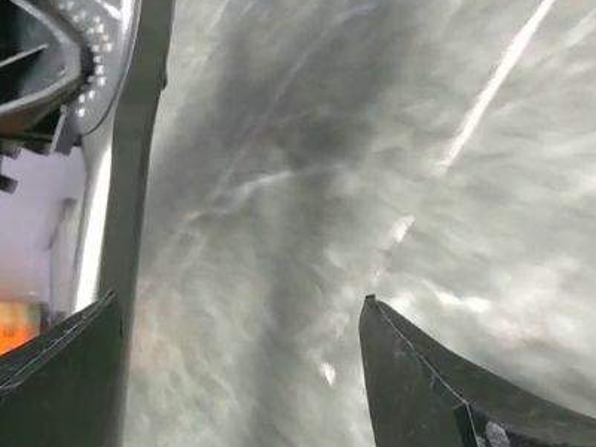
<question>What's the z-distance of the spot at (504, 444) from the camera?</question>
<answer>About 2.5 in.</answer>
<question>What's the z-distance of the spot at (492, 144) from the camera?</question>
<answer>About 6.7 in.</answer>
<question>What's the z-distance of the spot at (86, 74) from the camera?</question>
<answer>About 8.5 in.</answer>
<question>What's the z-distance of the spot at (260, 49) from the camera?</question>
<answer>About 12.8 in.</answer>
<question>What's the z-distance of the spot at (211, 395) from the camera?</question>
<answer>About 10.6 in.</answer>
